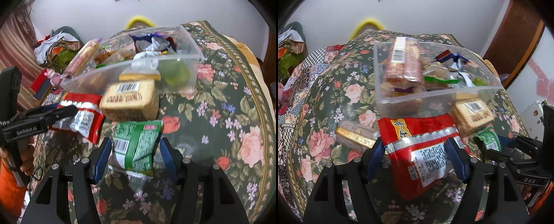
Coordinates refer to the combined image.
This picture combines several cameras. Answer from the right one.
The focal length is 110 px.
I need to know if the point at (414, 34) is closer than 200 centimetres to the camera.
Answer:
yep
